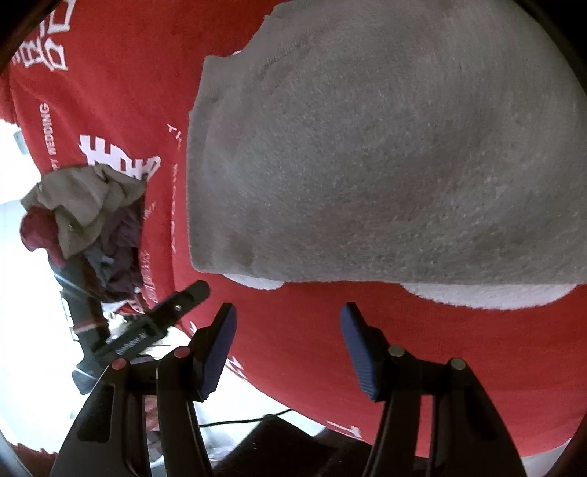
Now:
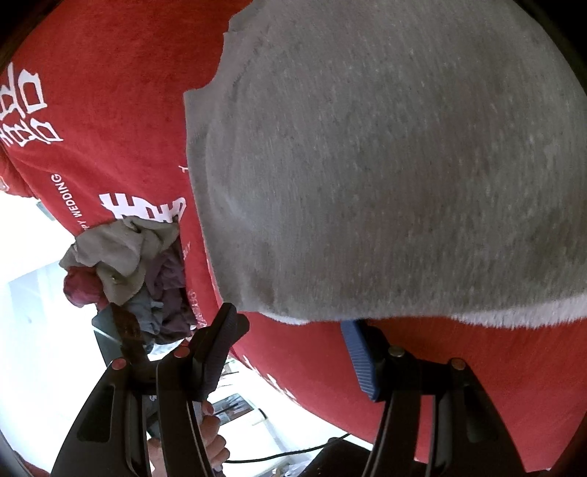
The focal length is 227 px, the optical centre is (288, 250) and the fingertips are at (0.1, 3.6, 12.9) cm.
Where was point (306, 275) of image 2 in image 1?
[294, 241]
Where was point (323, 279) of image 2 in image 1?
[313, 244]
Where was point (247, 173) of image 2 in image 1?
[257, 145]
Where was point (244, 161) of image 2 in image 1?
[258, 133]
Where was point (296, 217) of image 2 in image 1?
[295, 191]
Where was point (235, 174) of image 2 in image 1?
[243, 142]
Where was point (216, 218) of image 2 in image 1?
[205, 179]
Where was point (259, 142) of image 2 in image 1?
[282, 122]
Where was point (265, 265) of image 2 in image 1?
[249, 229]
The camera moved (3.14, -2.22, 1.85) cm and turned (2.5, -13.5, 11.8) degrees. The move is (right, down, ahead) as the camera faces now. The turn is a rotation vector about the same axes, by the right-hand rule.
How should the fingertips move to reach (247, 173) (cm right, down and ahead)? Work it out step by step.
Match in image 1: (257, 145)
Lens distortion: small
Corrected for the turn = (257, 145) rotated by (-2.5, 13.5, -11.8) degrees = (291, 161)
Parallax in x = 291 - 247 = 44 px
Pixels from centre = 291 - 288 = 3 px
Depth = (focal length * move right - pixels from centre * move ahead) / parallax = (227 * 3.14 - 3 * 1.85) / 44 = (712.78 - 5.55) / 44 = 707.23 / 44 = 16.1 cm
Right of the camera: about -3.0 cm
Down from the camera: about -5.7 cm
Offset = (right, down, depth) - fingertips = (-3.0, -5.7, 16.1) - (0.1, 3.6, 12.9) = (-3.1, -9.3, 3.2) cm
Between the fingers? no
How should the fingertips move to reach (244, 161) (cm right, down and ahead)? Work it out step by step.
Match in image 1: (258, 133)
Lens distortion: noticeable, but triangulation still works here
Corrected for the turn = (258, 133) rotated by (-2.5, 13.5, -11.8) degrees = (290, 150)
Parallax in x = 290 - 244 = 46 px
Pixels from centre = 290 - 288 = 2 px
Depth = (focal length * move right - pixels from centre * move ahead) / parallax = (227 * 3.14 - 2 * 1.85) / 46 = (712.78 - 3.7) / 46 = 709.08 / 46 = 15.4 cm
Right of the camera: about -3.2 cm
Down from the camera: about -6.5 cm
Offset = (right, down, depth) - fingertips = (-3.2, -6.5, 15.4) - (0.1, 3.6, 12.9) = (-3.3, -10.1, 2.5) cm
Between the fingers? no
